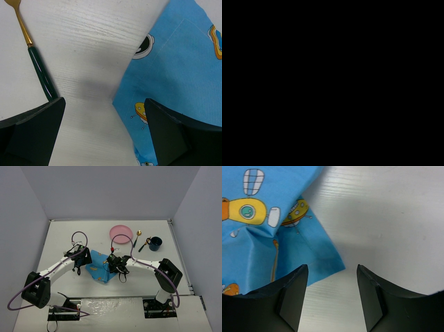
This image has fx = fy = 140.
Q1. Should the end effector go left or right so it's aligned with the fork seen at [38, 69]?
A1. left

Q2. If the gripper moves 0.026 meters in the direction it points, is it still short of the fork seen at [38, 69], or not? True or false?
A2. True

